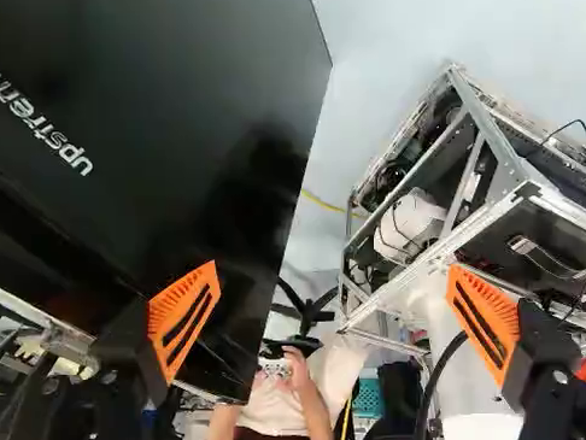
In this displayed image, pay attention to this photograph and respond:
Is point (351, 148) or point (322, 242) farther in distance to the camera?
point (322, 242)

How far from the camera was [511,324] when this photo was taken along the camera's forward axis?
114 millimetres

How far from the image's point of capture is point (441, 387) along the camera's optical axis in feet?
1.416

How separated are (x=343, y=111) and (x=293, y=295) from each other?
103.9cm

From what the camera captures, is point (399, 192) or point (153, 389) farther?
point (399, 192)

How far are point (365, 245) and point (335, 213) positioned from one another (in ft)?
1.388

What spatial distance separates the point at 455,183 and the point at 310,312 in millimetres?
1185

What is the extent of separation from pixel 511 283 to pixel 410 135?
0.487 meters

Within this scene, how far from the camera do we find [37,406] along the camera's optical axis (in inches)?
4.22

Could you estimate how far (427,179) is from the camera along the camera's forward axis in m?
0.615

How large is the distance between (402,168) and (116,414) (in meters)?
0.874

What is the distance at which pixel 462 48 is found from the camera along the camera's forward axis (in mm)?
683

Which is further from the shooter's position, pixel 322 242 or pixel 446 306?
pixel 322 242

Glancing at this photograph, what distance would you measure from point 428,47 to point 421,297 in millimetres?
638

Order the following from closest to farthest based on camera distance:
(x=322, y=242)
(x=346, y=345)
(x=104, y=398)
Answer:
(x=104, y=398) → (x=346, y=345) → (x=322, y=242)

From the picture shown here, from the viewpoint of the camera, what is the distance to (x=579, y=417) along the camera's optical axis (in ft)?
0.292

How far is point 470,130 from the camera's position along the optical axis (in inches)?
20.18

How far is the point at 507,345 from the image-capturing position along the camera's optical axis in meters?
0.111

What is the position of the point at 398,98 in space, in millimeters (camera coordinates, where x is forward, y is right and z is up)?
(808, 312, 361)

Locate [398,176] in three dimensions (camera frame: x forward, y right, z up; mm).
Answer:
(857, 327, 134)

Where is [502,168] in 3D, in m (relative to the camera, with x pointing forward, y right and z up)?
(0.369, 0.295, 0.073)

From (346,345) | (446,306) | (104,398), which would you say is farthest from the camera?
(346,345)

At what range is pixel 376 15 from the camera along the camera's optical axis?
67.8 centimetres
